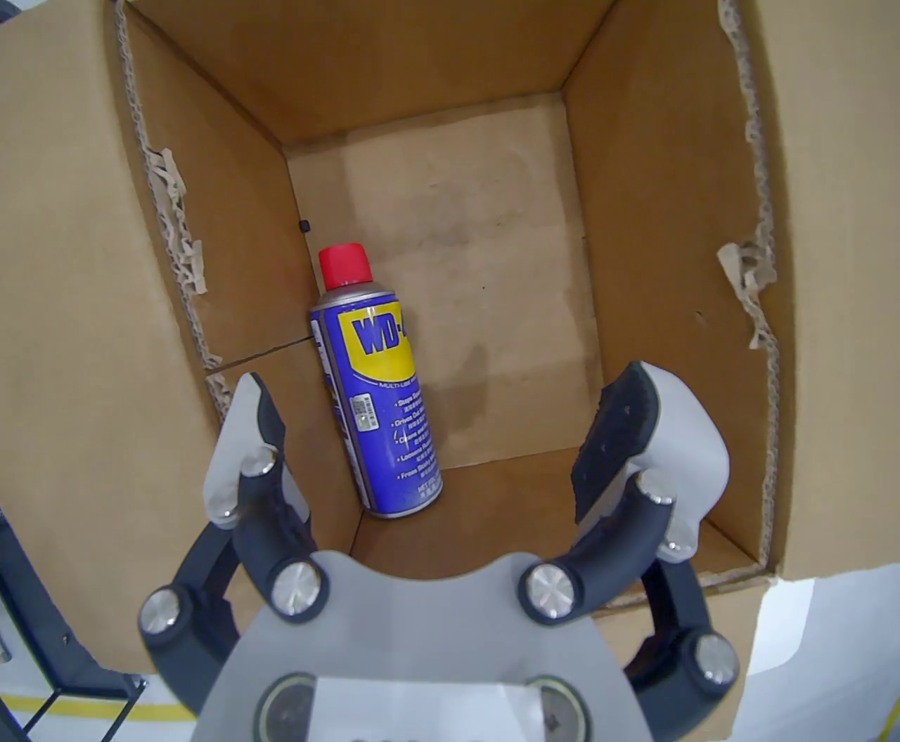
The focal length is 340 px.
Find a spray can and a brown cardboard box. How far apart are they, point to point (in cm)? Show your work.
Spray can: at (357, 317), depth ~ 21.4 cm
Brown cardboard box: at (564, 158), depth ~ 25.2 cm
Offset in the image plane ~ 19.8 cm
Depth offset = 25.2 - 21.4 = 3.8 cm
Straight-line distance = sqrt(offset in the image plane**2 + depth offset**2) = sqrt(19.8**2 + 3.8**2) = 20.2 cm
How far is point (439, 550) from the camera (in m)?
0.213
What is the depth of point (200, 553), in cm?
7.6
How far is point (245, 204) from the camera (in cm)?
18.0
